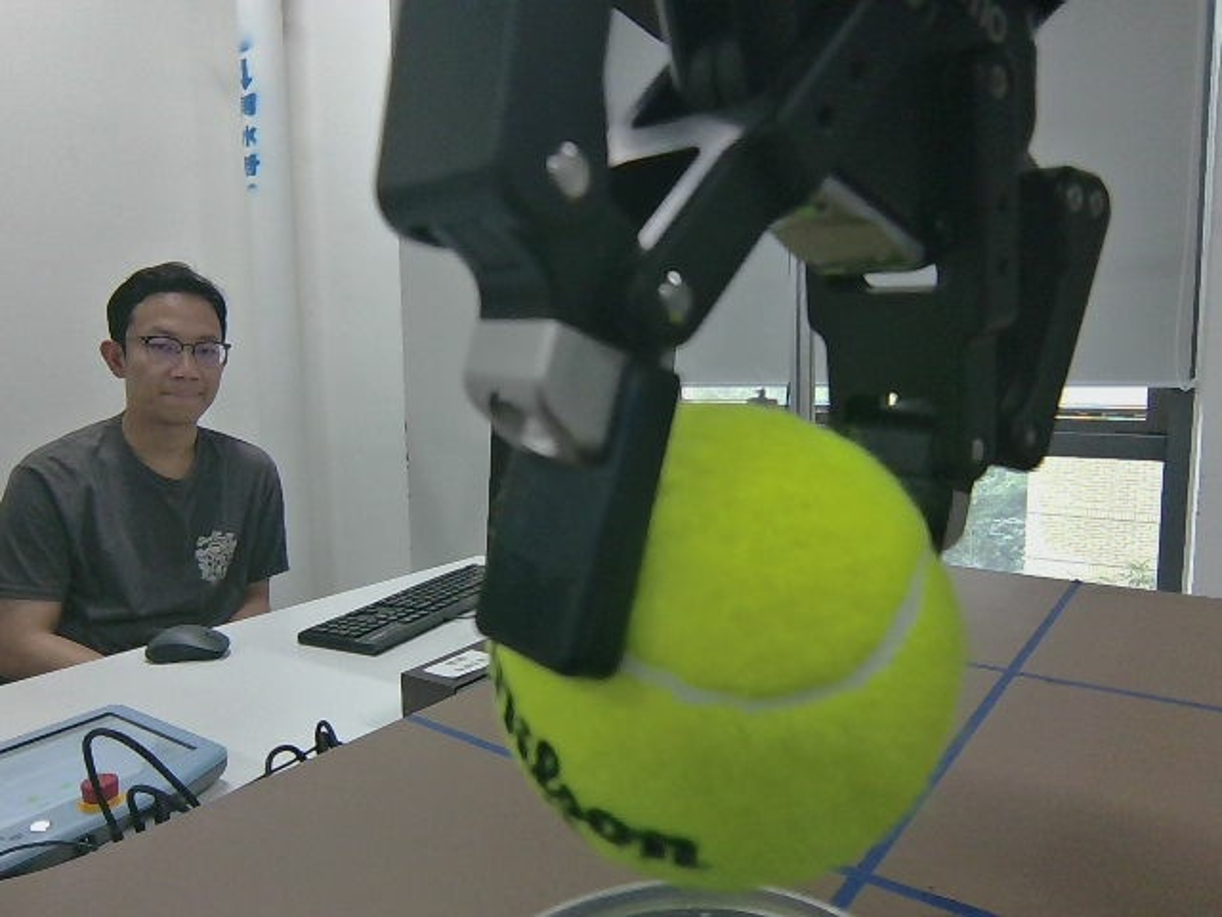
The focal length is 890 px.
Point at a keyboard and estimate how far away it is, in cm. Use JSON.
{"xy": [388, 621], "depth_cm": 128.9}
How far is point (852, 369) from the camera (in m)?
0.26
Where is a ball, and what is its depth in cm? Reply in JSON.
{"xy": [766, 726], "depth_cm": 17.1}
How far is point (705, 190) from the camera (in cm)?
16.2
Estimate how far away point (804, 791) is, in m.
0.18
